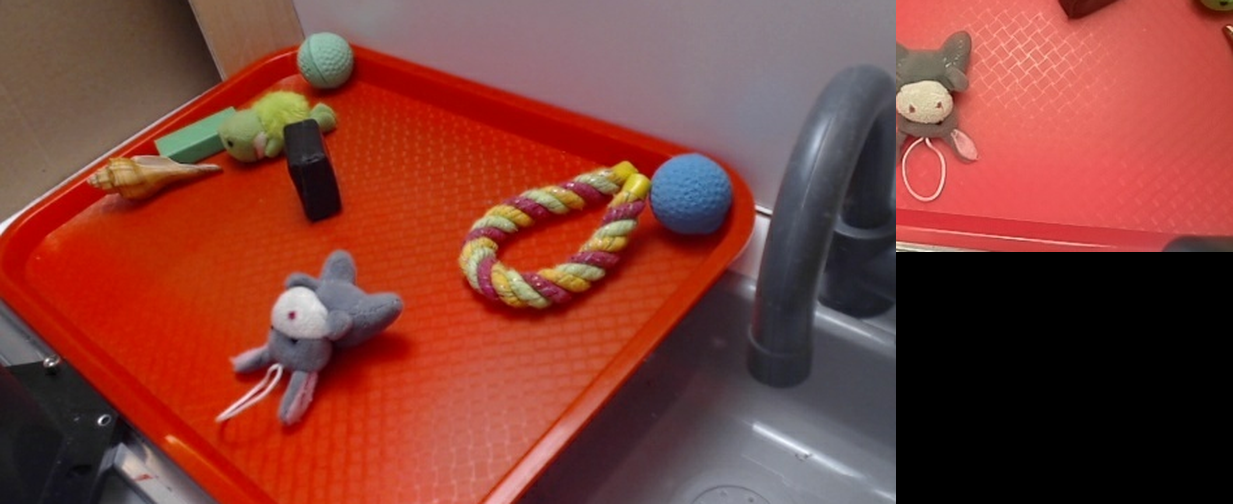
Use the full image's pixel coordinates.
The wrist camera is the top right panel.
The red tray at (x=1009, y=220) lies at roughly 28.0 centimeters from the camera.
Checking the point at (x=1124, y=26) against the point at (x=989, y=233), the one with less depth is the point at (x=989, y=233).
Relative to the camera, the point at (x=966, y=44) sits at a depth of 26.4 centimeters.
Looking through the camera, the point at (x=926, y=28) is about 28.2 centimeters away.
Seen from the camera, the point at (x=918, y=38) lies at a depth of 28.0 centimeters.
